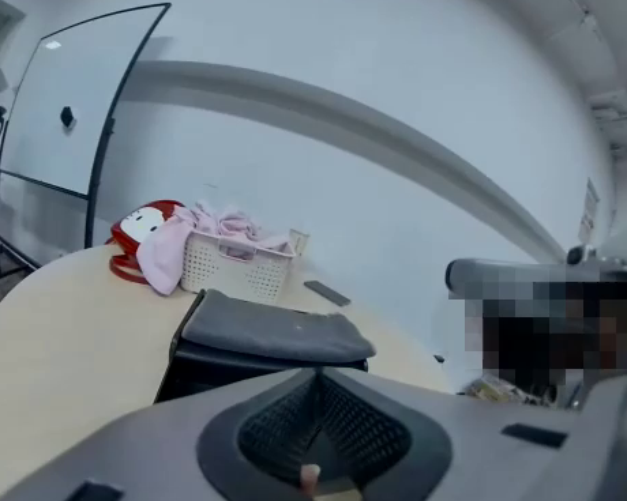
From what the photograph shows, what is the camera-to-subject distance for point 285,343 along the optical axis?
23.2 cm

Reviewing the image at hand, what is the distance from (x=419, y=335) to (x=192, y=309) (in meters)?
1.107

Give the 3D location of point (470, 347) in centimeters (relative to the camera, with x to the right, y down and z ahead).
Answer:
(95.9, 58.1, 98.5)

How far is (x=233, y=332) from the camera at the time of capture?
21.9cm

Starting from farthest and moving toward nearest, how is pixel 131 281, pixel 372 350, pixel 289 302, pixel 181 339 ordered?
pixel 289 302 > pixel 131 281 > pixel 372 350 > pixel 181 339

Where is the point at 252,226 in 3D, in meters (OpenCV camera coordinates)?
(-0.168, -0.067, 0.556)

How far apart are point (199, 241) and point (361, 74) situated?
2.785 ft

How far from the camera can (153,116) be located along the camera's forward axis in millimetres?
753

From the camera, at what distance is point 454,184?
85.0cm

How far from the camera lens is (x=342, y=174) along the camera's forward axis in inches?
33.28

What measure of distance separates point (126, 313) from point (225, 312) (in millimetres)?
199

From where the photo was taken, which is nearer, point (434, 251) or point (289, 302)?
point (289, 302)

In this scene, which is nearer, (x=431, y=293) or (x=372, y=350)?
(x=372, y=350)

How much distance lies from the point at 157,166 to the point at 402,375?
1208mm

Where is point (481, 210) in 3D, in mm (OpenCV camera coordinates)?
(857, -217, 872)

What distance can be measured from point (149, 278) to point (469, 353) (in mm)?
1553

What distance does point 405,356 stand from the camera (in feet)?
1.392

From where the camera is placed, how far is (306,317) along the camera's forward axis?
31.8 centimetres

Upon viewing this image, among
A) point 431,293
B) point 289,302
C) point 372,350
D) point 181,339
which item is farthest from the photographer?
point 431,293

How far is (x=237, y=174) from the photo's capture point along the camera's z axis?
83.4 cm

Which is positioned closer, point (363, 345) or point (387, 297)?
point (363, 345)

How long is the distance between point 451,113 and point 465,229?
547 mm

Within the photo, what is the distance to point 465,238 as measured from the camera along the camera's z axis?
89.6cm
